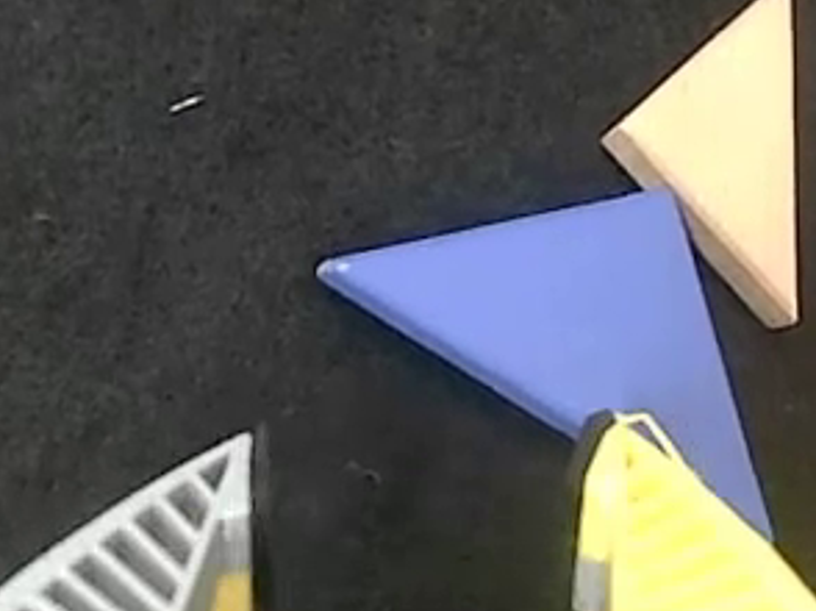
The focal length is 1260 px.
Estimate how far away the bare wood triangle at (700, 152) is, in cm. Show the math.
True span ≈ 2.5 cm
Endpoints: (609, 153), (795, 151)
Span in the image = √((795 − 609)² + (153 − 151)²) = 186 px
Depth = focal length × true span / span in the image = 1260 × 2.5 / 186 = 16.9 cm
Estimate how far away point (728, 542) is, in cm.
11.2
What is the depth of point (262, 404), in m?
0.160
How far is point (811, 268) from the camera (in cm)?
17.4
